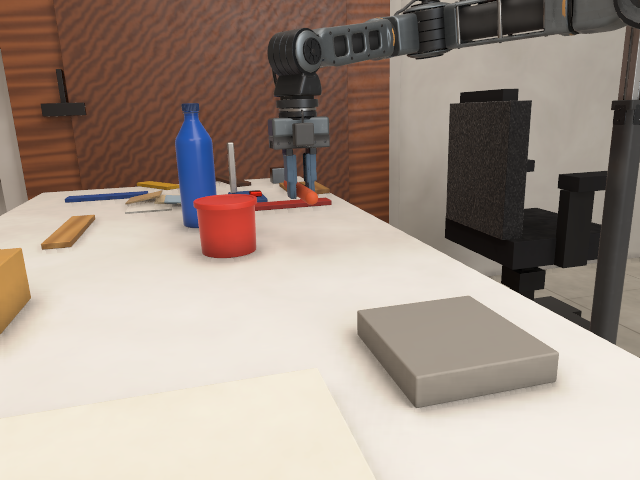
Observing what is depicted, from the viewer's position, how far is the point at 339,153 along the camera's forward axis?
7.642ft

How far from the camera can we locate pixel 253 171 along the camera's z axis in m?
2.246

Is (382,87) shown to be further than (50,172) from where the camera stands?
Yes

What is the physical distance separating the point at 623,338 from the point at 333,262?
191.4 centimetres

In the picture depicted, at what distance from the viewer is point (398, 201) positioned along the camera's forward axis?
261.3cm

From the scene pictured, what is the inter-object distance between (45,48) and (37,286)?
1.653 metres

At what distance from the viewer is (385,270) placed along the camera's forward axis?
72.0cm

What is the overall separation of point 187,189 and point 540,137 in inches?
95.38

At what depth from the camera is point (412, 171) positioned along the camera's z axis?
8.755 ft

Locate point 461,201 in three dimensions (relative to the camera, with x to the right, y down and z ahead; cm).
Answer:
(56.4, -15.3, 197.2)

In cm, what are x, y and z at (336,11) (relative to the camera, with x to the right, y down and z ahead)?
(7.2, -100.3, 217.4)

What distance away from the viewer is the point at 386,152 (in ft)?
7.956

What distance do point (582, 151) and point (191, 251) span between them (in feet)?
9.088

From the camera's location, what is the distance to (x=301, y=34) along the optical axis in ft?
2.498

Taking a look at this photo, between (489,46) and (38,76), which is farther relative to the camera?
(489,46)

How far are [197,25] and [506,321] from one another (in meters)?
1.968

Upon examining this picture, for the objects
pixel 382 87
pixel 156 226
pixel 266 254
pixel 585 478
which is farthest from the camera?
pixel 382 87

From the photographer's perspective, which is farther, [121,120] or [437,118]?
[437,118]

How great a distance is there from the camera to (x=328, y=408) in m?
0.353

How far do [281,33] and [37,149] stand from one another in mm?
1664

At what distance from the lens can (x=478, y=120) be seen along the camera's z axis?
1805mm

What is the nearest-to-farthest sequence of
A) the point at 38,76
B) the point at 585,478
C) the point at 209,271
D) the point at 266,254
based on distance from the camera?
the point at 585,478
the point at 209,271
the point at 266,254
the point at 38,76

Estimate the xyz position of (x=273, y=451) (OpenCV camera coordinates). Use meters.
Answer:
(-0.029, 0.132, 0.310)
